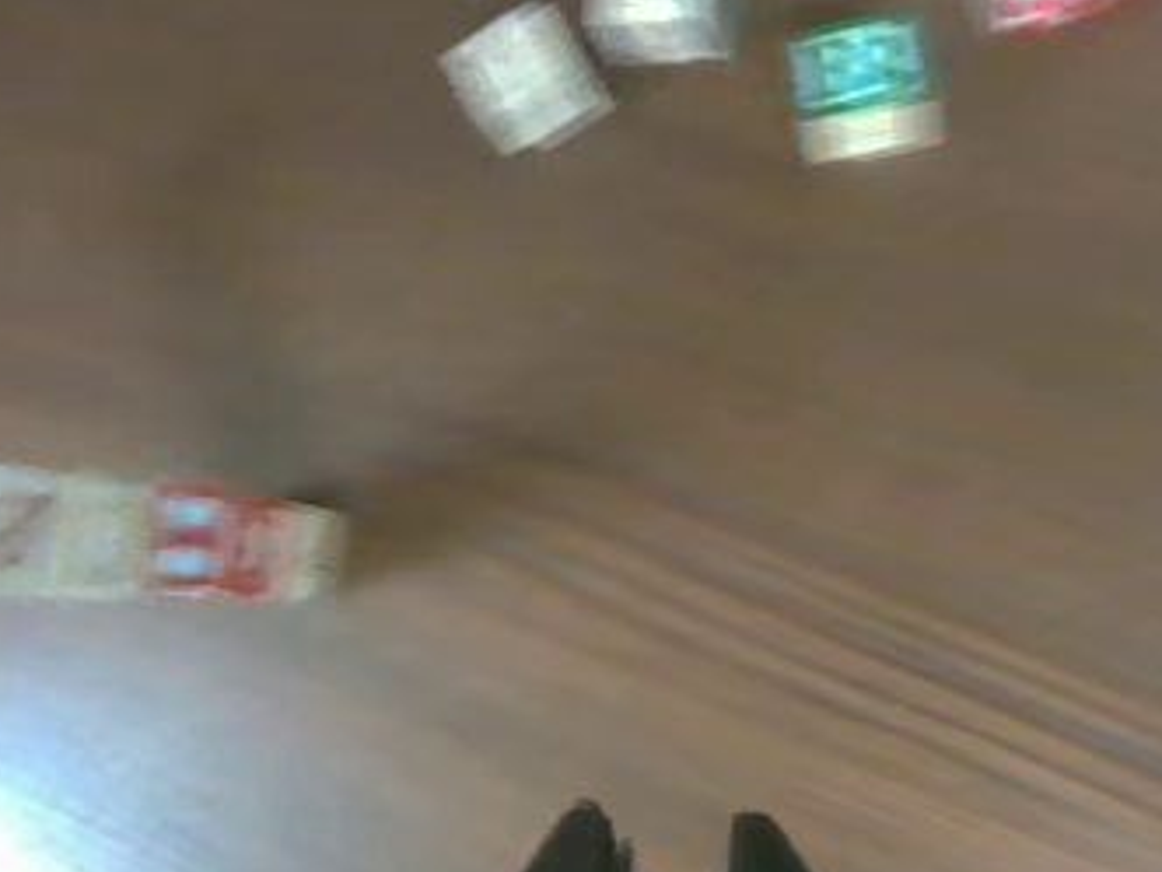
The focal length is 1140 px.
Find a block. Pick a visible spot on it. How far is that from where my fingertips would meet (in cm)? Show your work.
Where the fingertips would meet: pixel (659, 868), depth ≈ 9.5 cm
Block: pixel (519, 71), depth ≈ 37.5 cm
Forward = object depth - fingertip depth = 37.5 - 9.5 = 28.0 cm
Right of the fingertips ≈ -4.7 cm
Down from the fingertips ≈ -16.0 cm
Straight-line distance = √(forward² + right² + down²) = √(28.0² + (-4.7)² + (-16.0)²) = 32.6 cm
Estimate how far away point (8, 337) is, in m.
0.445
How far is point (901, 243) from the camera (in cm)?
36.5
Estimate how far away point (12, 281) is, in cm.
44.9
